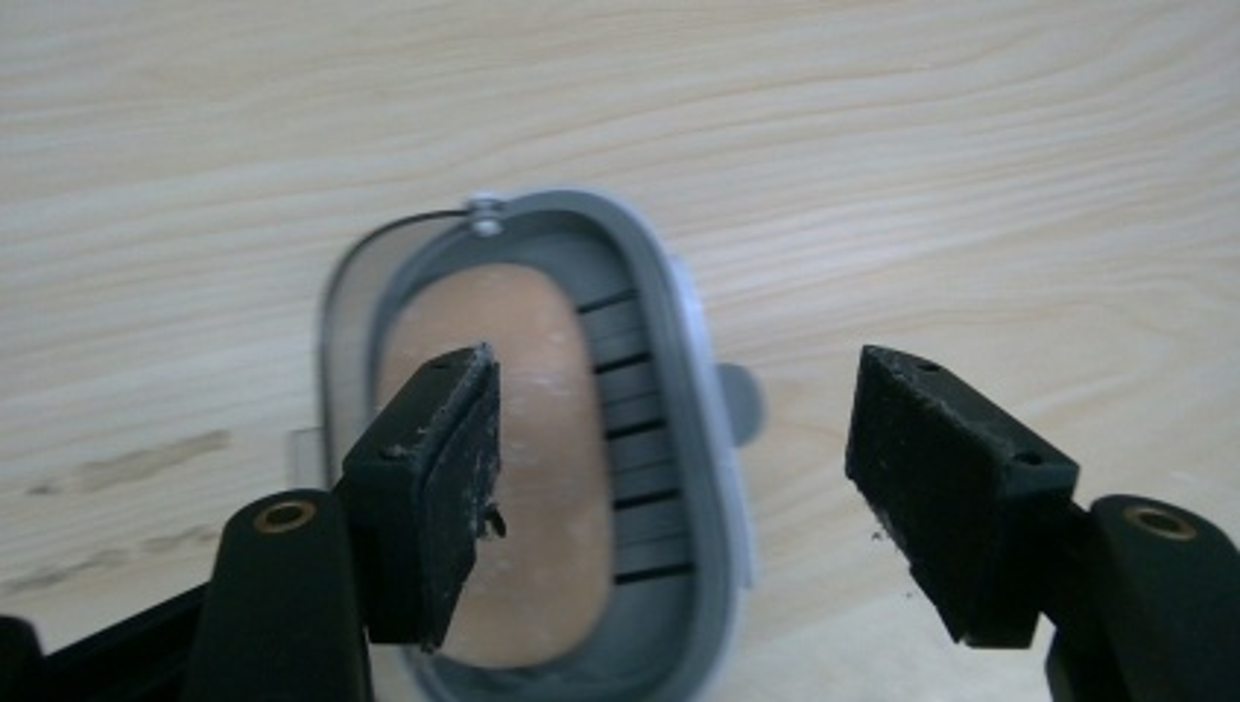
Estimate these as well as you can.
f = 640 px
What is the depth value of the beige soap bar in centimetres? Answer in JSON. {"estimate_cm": 13.6}
